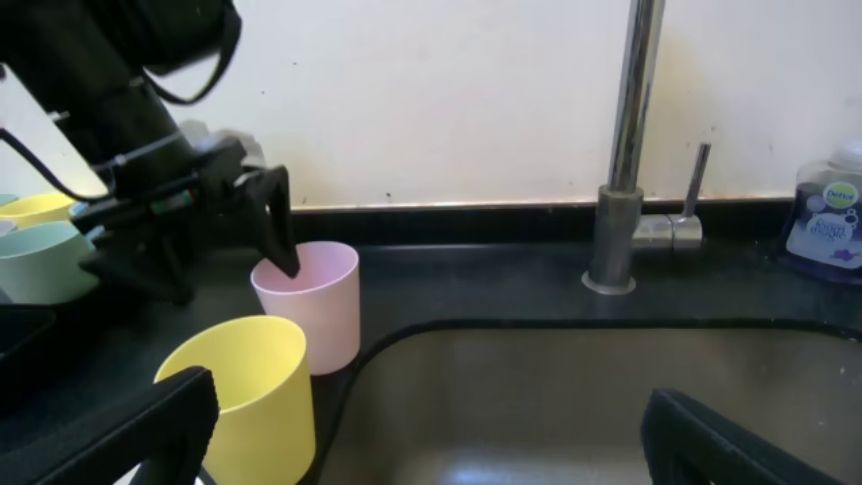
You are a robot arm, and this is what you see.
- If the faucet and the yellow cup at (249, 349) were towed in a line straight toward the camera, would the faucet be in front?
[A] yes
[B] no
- B
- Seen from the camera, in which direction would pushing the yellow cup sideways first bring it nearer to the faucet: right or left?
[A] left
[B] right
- B
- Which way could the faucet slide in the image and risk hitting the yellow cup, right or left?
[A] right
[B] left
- B
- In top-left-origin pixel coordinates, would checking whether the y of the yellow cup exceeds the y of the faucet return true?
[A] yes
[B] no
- A
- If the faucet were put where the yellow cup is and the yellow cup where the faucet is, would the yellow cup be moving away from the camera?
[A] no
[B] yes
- B
